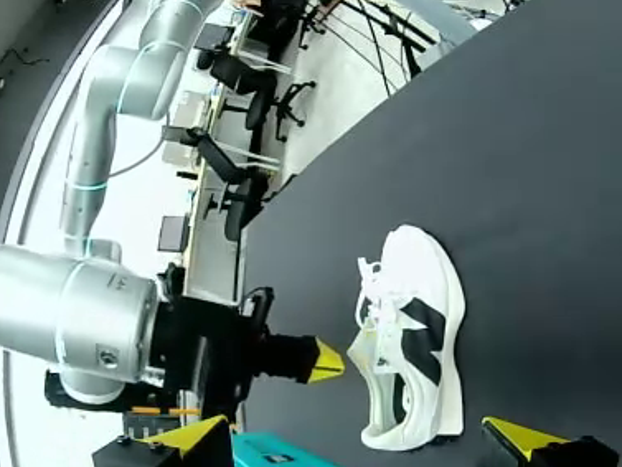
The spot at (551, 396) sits 261 millimeters from the camera.
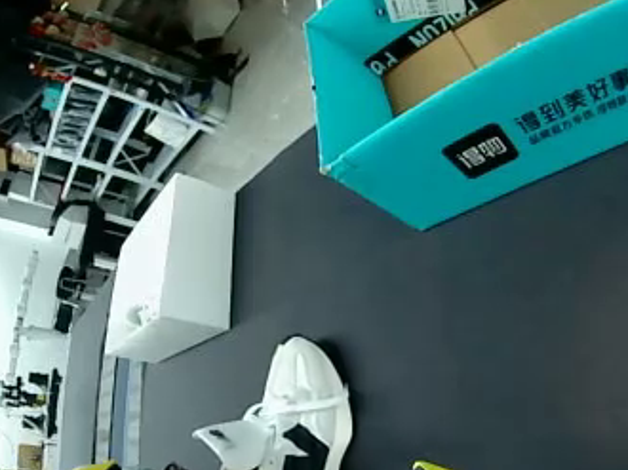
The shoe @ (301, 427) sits 407 millimeters from the camera.
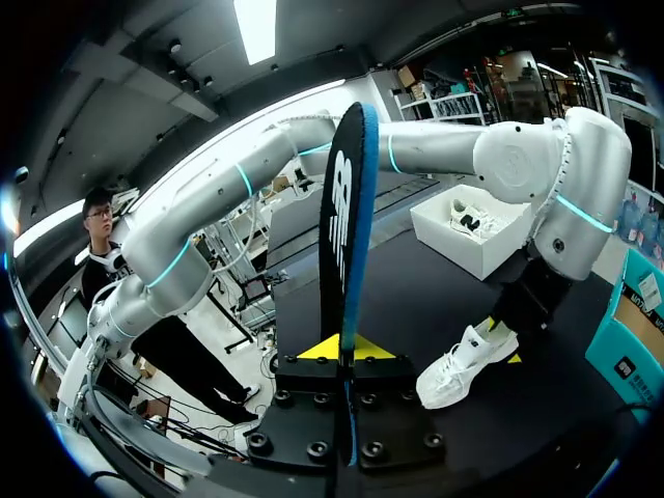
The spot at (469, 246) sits 562 millimeters from the camera.
